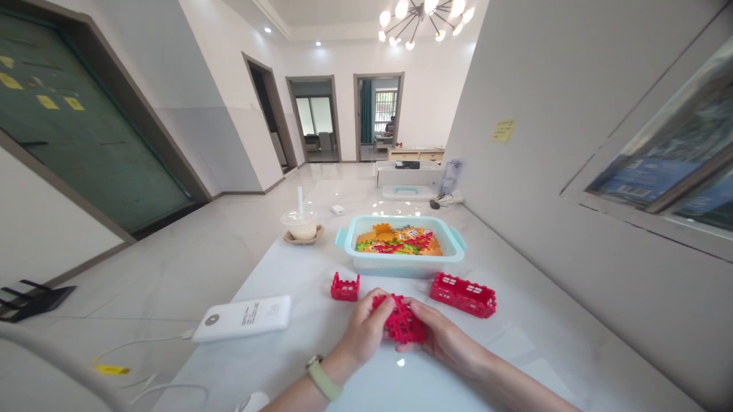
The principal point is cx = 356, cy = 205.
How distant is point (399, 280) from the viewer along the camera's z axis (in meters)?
0.41

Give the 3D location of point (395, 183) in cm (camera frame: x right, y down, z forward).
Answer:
(21.5, -16.1, 98.4)

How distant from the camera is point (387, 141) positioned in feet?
15.98

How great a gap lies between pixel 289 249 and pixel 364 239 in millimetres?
225

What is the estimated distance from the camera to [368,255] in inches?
14.34

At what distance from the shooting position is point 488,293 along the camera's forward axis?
1.114 feet

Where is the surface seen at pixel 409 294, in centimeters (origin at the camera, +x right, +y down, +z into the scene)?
(11.1, 25.0, 37.6)

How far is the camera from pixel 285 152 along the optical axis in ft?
12.76

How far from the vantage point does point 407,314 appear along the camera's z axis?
0.893ft

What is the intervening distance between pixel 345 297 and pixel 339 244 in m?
0.14

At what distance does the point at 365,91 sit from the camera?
228.45 inches

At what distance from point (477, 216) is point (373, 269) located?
1.653 ft

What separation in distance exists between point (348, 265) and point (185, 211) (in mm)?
3254

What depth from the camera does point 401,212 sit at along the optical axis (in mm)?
3874

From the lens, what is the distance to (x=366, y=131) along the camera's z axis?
6428 millimetres

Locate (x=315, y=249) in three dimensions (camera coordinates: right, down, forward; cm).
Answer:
(-12.2, 17.2, 52.0)

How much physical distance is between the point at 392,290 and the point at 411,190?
653 mm
